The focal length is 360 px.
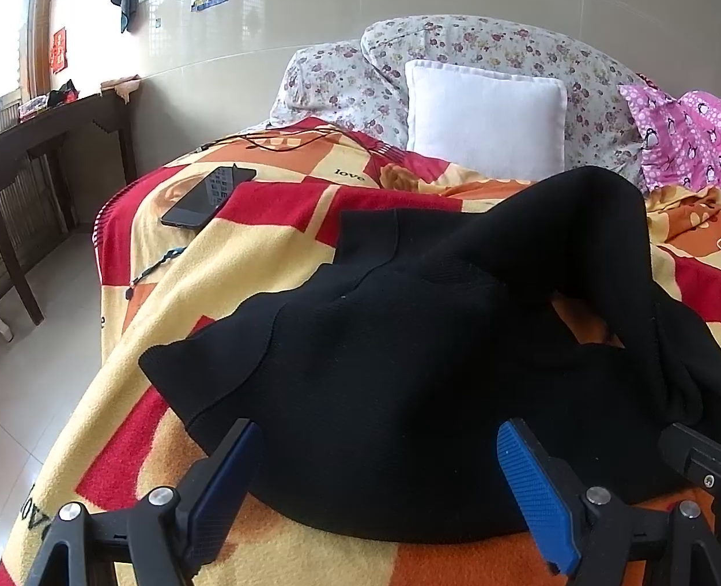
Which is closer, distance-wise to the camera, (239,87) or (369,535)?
(369,535)

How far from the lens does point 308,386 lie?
166 millimetres

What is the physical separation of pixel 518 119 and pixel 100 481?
884mm

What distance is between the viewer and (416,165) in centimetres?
70.3

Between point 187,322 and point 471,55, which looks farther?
point 471,55

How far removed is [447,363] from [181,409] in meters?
0.13

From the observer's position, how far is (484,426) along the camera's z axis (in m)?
0.16

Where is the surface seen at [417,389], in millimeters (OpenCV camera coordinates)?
(24, 41, 145)

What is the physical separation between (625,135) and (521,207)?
0.92 meters

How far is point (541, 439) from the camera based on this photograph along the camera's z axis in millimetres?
158

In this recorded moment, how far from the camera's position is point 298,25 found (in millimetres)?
1008

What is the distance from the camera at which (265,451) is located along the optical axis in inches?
5.64

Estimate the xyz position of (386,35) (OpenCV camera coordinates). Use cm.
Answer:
(6.0, -72.4, 80.2)

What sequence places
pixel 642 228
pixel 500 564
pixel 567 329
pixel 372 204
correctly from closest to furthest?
pixel 500 564 → pixel 642 228 → pixel 567 329 → pixel 372 204

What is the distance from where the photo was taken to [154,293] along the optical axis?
26.3cm

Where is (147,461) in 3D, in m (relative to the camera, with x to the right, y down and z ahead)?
(-0.122, 0.090, 0.157)

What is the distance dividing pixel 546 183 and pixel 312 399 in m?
0.19

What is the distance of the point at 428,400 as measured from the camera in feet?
0.48

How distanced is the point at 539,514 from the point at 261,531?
0.12m

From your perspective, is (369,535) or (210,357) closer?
(369,535)

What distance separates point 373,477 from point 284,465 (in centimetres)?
3.9

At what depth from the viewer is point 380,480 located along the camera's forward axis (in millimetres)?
129

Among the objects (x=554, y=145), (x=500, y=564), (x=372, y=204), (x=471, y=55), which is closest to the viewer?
(x=500, y=564)
